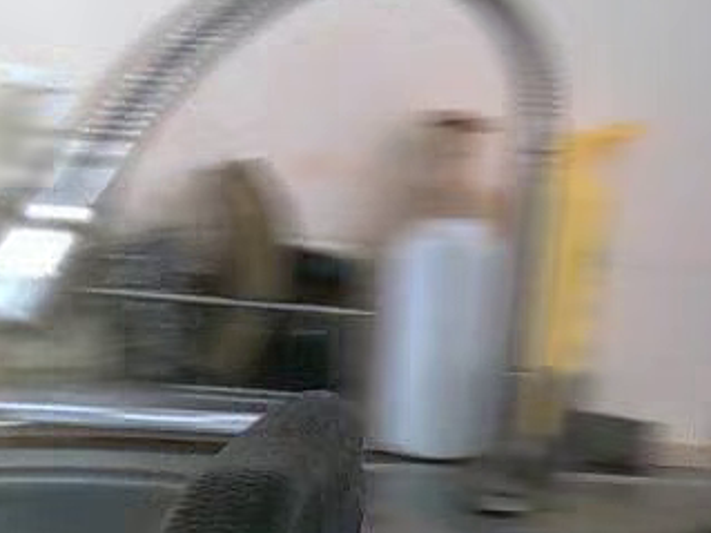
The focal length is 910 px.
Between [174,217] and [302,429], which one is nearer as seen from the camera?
[302,429]

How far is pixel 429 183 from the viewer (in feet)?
1.736

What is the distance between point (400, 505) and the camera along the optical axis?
1.452ft

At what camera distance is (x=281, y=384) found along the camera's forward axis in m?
0.500

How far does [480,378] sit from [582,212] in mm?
105

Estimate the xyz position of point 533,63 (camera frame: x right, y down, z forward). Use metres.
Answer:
(0.090, -0.101, 0.455)

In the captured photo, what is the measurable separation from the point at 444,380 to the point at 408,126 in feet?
0.488

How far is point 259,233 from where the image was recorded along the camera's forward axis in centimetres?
49.1

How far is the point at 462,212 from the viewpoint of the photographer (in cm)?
49.8

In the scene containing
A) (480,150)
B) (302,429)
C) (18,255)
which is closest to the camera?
(302,429)

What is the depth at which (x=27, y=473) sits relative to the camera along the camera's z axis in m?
0.461

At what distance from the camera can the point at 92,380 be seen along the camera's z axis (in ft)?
1.667

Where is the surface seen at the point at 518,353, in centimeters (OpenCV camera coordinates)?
(8.9, 4.8, 48.7)

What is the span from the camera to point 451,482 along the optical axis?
46.8 cm

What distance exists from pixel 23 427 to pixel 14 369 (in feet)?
0.127

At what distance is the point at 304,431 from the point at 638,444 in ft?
1.554

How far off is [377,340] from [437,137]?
12.2 centimetres

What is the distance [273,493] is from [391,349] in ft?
1.389

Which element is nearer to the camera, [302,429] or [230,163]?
[302,429]

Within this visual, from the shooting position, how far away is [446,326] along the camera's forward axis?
488 millimetres

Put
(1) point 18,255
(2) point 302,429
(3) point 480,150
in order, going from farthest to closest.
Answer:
(3) point 480,150 > (1) point 18,255 > (2) point 302,429

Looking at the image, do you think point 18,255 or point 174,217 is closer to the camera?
point 18,255

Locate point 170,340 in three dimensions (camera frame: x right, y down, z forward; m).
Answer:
(-0.098, 0.041, 0.503)
